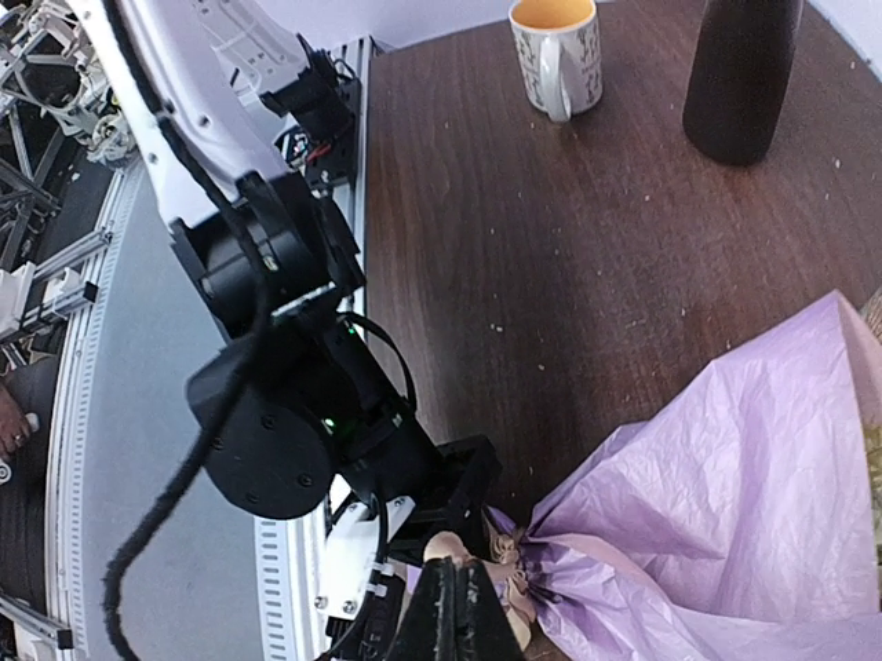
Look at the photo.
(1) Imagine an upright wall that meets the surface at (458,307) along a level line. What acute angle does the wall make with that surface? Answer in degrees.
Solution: 90
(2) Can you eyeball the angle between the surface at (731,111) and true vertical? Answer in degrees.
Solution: 1
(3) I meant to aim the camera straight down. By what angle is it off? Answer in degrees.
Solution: 27
